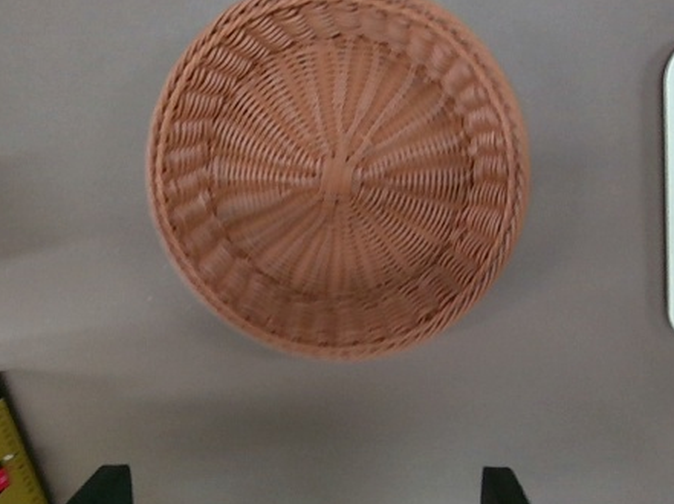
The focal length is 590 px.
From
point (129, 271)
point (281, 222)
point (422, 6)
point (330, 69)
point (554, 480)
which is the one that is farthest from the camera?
point (554, 480)

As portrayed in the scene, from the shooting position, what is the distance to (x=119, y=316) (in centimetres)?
56.1

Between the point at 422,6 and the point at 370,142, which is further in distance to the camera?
the point at 370,142

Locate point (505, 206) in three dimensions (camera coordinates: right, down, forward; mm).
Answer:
(129, -34, 455)

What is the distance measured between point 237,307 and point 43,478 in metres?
0.32

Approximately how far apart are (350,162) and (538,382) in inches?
10.84

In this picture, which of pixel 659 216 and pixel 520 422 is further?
pixel 520 422

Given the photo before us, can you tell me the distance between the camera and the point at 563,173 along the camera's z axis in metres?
0.50

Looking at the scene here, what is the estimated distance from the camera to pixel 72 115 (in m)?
0.51

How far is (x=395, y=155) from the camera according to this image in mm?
488

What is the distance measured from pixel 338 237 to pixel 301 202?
43 mm

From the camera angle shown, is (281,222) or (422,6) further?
(281,222)

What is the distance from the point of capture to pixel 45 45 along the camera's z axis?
1.624ft

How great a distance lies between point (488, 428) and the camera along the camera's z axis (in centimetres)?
57.1

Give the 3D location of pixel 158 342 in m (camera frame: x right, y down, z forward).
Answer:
(-0.170, 0.087, 0.567)

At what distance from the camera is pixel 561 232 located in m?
0.51

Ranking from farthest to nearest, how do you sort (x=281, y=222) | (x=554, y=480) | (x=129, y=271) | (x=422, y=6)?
(x=554, y=480)
(x=129, y=271)
(x=281, y=222)
(x=422, y=6)

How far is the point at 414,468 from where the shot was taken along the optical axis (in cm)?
59.0

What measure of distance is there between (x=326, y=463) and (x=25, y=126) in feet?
1.37

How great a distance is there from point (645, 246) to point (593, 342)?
0.10 m

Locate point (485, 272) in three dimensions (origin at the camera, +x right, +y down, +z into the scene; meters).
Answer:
(0.118, 0.017, 0.468)

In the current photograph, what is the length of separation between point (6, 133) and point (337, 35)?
0.965ft

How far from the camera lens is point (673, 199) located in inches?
19.46
